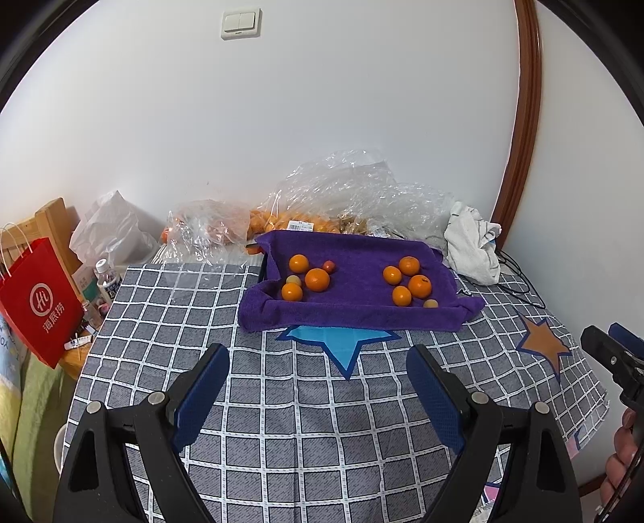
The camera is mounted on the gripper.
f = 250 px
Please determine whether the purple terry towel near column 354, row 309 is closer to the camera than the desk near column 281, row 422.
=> no
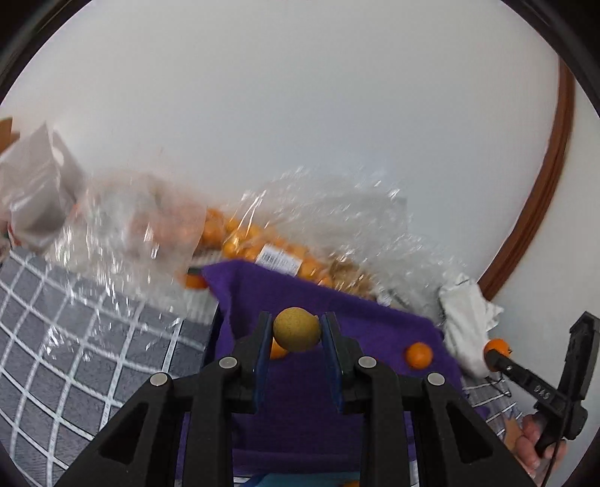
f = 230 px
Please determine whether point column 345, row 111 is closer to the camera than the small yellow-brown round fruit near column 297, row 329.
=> no
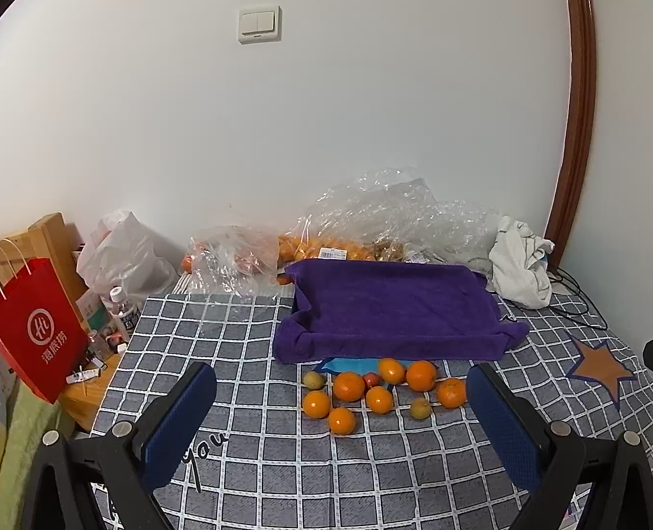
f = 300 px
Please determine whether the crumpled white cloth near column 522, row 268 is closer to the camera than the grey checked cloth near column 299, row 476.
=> no
